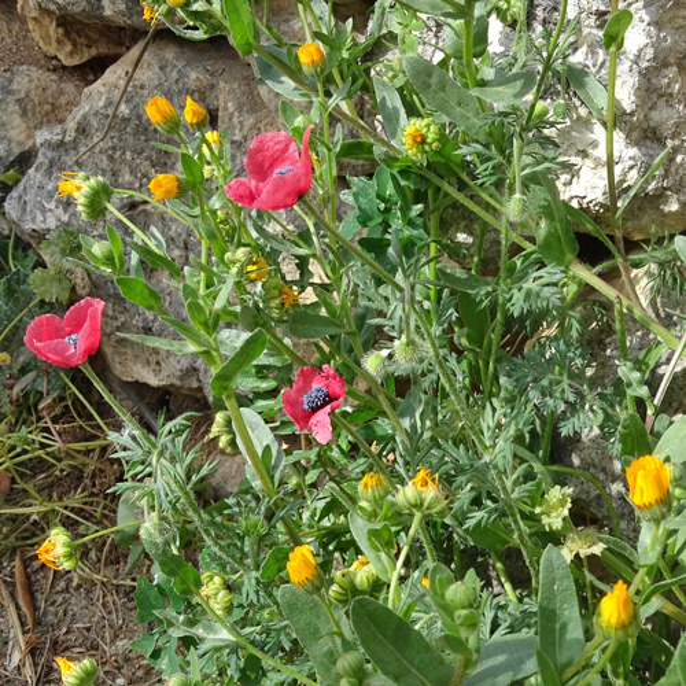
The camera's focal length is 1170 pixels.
At full length, the green leaf seen at (559, 612) measures close to 7.3 cm.
At full length, the pink poppy flower seen at (273, 173) measures close to 6.9 cm.
At full length, the flower bud on stalk seen at (649, 487) measures close to 3.7 cm.
The true width of the green stem seen at (257, 461) is 0.7 cm.
To grasp the flower bud on stalk seen at (649, 487), the gripper must open about 2.3 cm.
Seen from the camera, of the green leaf seen at (559, 612) and the pink poppy flower seen at (273, 173) the further one is the pink poppy flower.
Checking the flower bud on stalk seen at (649, 487) against the green stem seen at (257, 461), the one with less depth is the flower bud on stalk.
